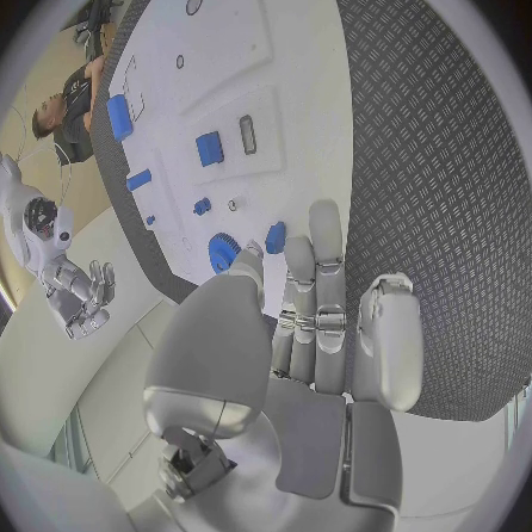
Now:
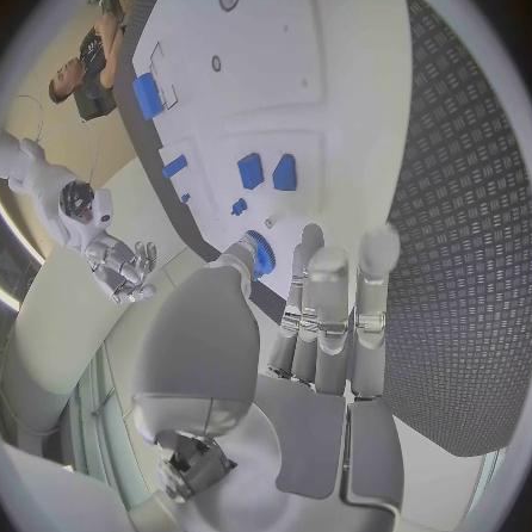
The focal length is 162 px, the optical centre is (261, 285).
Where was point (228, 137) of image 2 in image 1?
[189, 129]
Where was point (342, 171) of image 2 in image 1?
[299, 111]
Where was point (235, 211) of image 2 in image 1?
[198, 210]
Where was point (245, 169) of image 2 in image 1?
[203, 142]
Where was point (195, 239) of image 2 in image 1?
[164, 277]
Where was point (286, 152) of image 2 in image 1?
[243, 114]
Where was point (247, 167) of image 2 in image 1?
[206, 143]
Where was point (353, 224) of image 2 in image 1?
[321, 165]
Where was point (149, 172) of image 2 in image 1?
[119, 211]
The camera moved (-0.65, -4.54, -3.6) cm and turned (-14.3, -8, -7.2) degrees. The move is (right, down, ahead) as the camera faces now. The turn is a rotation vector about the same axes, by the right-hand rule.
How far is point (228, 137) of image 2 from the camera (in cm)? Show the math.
In image 1: (189, 129)
Lens distortion: too large to triangulate
Depth by eye ≈ 13.6 cm
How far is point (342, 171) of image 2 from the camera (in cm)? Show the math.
In image 1: (299, 111)
Lens distortion: too large to triangulate
Depth by eye ≈ 8.9 cm
